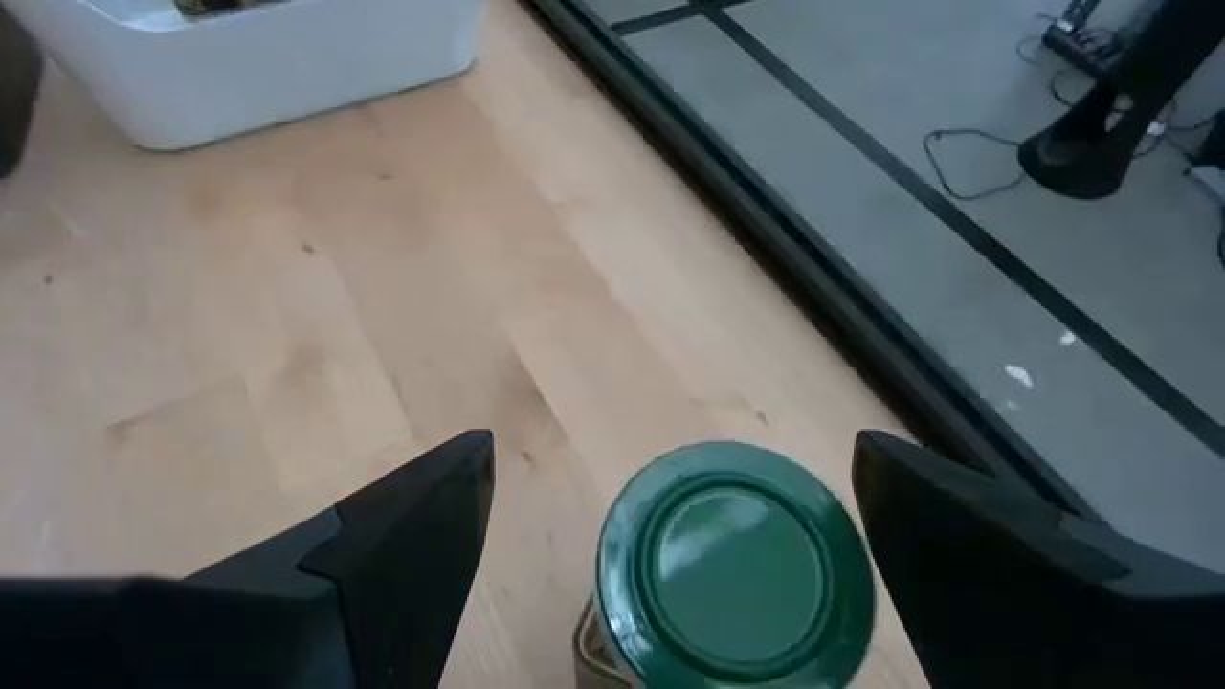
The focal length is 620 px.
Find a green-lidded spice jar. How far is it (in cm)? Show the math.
Position in the image: (734, 571)
Endpoints: (598, 565), (869, 565)
Size in pixels = 869 - 598 = 271 px
Physical size ≈ 4.3 cm
Distance = focal length × physical size / size in pixels = 620 × 4.3 / 271 = 9.8 cm
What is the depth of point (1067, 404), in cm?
122.1
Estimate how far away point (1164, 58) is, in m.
1.378
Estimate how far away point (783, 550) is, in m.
0.099
